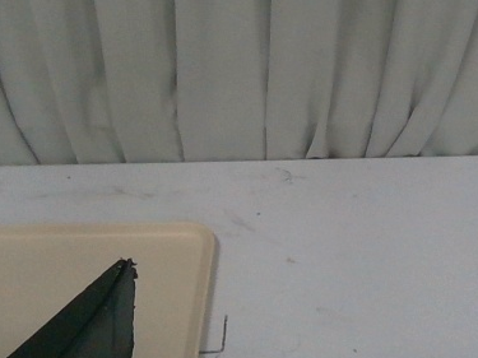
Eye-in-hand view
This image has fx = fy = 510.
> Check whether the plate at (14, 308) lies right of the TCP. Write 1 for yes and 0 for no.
0
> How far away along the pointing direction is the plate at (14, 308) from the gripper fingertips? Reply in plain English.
The along-axis distance from the fingertips to the plate at (14, 308) works out to 8.7 inches.
